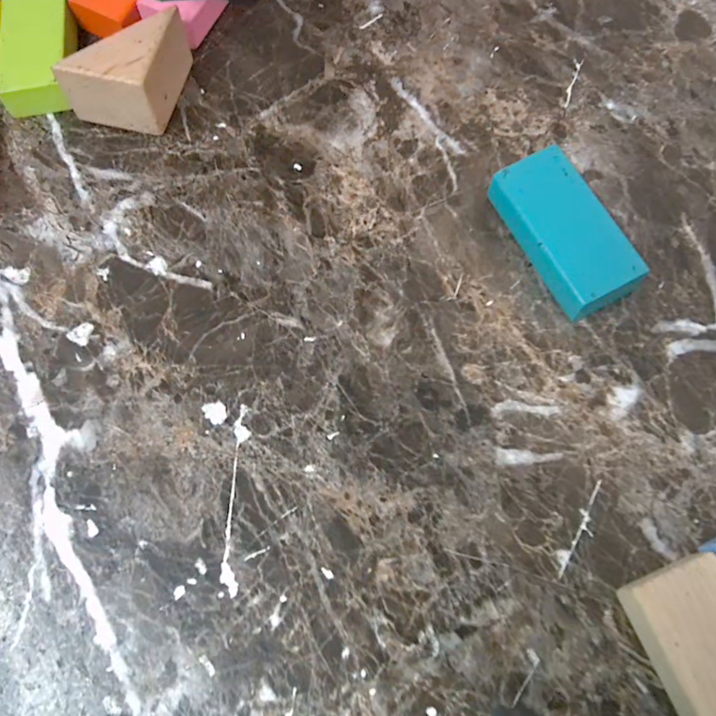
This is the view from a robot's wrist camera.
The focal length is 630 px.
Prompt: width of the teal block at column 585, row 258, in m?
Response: approximately 0.033 meters

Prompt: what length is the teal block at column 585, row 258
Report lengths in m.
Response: approximately 0.062 meters

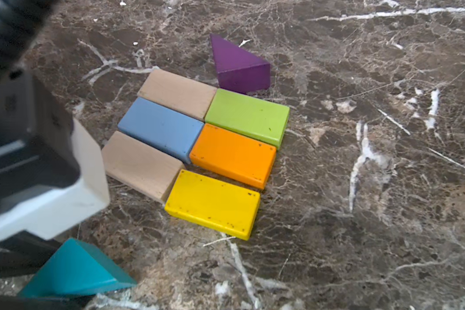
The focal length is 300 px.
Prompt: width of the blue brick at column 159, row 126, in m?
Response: approximately 0.031 meters

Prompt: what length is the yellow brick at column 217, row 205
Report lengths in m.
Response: approximately 0.060 meters

